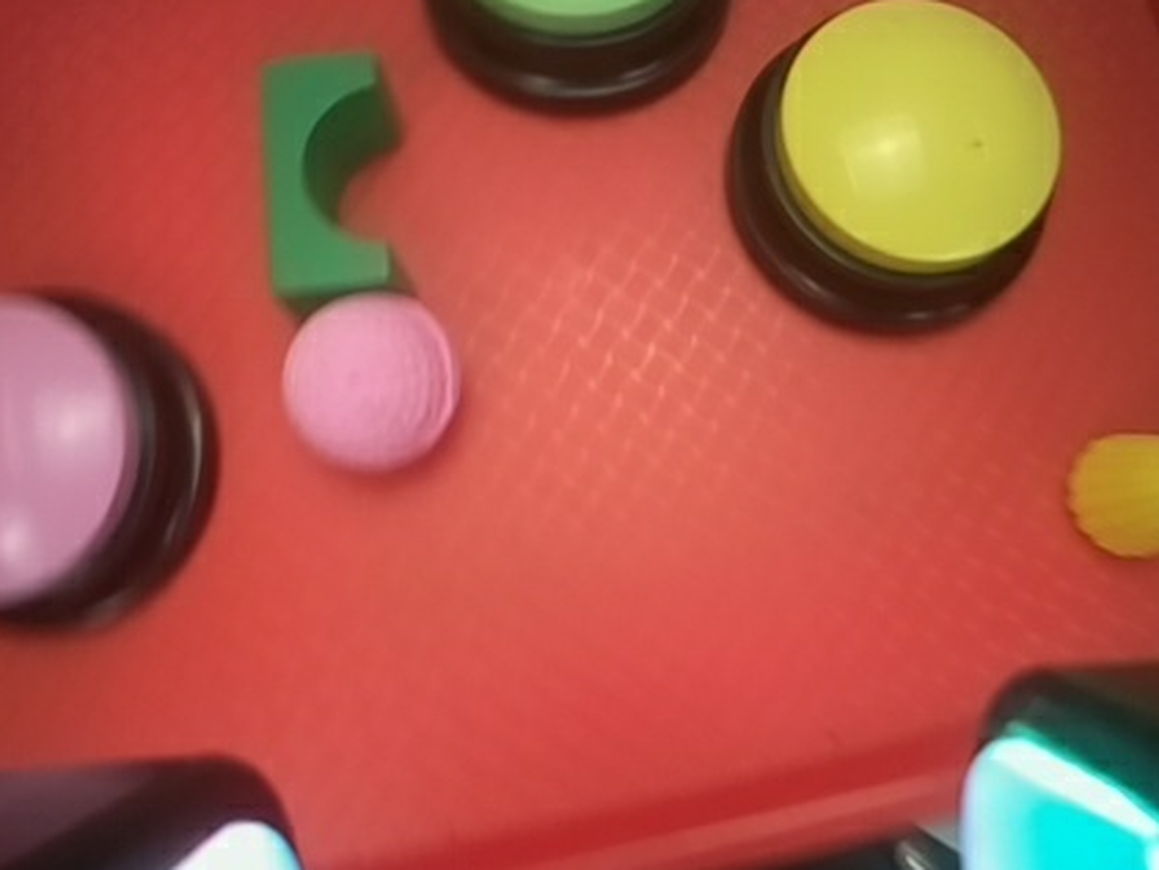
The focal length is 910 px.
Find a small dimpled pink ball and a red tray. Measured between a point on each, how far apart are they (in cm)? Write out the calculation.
Small dimpled pink ball: pixel (373, 384), depth ≈ 20.4 cm
Red tray: pixel (719, 609), depth ≈ 23.9 cm
Offset across the image ≈ 9.8 cm
Depth offset = 23.9 - 20.4 = 3.5 cm
Total distance = sqrt(offset across the image^2 + depth offset^2) = sqrt(9.8^2 + 3.5^2) = 10.4 cm
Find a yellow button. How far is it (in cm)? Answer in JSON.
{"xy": [904, 158], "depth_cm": 21.7}
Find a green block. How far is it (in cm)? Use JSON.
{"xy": [326, 169], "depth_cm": 23.2}
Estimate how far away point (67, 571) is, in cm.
20.8
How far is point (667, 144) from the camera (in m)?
0.25
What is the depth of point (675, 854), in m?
0.22
